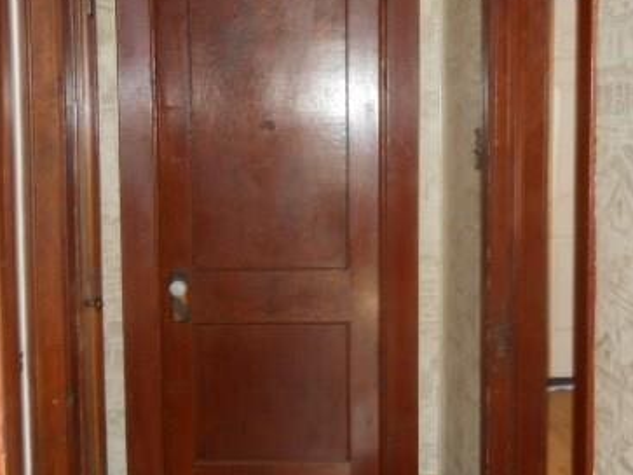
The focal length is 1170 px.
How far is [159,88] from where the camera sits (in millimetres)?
3849

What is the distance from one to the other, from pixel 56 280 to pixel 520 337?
1256 mm

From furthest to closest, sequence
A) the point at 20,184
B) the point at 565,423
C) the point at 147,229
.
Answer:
1. the point at 565,423
2. the point at 147,229
3. the point at 20,184

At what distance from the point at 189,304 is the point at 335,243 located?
21.0 inches

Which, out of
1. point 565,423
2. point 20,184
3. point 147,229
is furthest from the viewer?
point 565,423

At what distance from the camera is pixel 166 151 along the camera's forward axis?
3.88m

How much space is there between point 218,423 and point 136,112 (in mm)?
1087

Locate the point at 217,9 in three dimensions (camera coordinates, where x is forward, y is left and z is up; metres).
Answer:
(3.86, 0.32, 0.74)

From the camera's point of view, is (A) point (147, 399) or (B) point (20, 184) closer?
(B) point (20, 184)

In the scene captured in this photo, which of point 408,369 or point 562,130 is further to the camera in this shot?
point 562,130

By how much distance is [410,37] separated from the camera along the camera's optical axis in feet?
12.5

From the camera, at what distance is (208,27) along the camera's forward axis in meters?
3.86

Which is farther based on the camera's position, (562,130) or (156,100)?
(562,130)

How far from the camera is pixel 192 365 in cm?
397

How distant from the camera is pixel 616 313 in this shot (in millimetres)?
2073

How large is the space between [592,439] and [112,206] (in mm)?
2065

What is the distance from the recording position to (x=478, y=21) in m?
3.32

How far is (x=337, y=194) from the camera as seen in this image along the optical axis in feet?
12.9

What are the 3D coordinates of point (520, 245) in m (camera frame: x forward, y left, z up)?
(3.19, -0.56, -0.02)

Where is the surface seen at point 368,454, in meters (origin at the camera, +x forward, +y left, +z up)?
(4.02, -0.18, -0.75)

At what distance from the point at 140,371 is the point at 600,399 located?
2023 mm

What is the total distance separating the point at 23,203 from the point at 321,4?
144 cm

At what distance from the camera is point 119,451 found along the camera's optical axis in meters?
3.90
